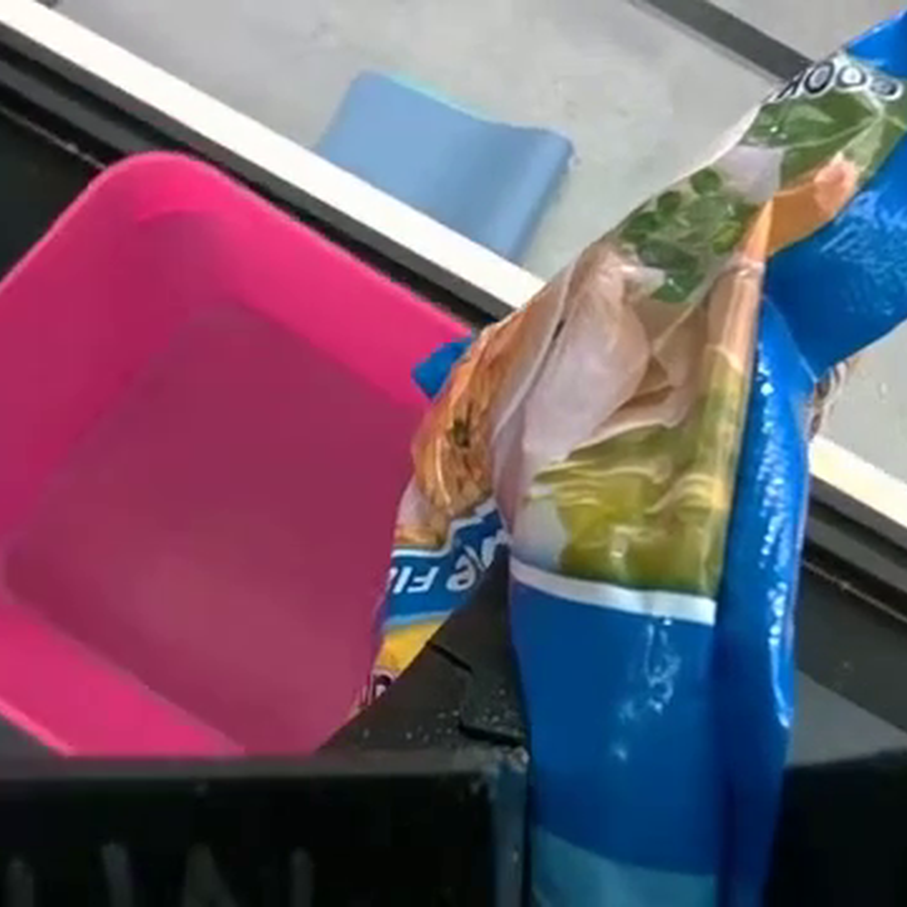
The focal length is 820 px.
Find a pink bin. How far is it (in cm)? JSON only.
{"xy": [94, 520], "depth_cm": 23.5}
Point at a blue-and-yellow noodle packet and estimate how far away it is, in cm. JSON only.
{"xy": [608, 452], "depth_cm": 7.6}
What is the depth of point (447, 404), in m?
0.120
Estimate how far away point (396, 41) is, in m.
1.309
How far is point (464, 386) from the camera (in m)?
0.114
